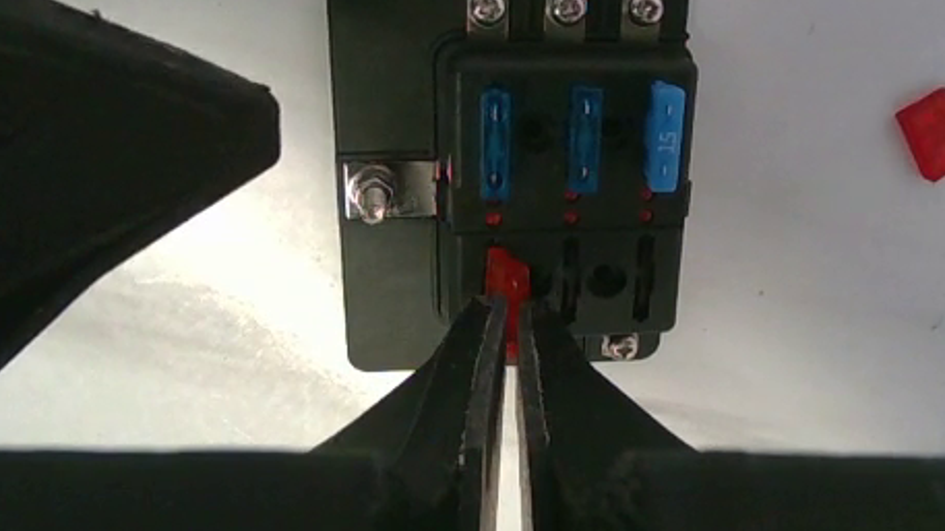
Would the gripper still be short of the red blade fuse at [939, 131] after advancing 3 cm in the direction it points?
yes
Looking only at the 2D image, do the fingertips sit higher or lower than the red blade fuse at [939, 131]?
In the 2D image, the fingertips appear lower than the red blade fuse at [939, 131].
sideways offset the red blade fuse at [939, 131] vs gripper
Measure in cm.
It's 9.8 cm to the right.
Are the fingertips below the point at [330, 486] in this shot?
No.
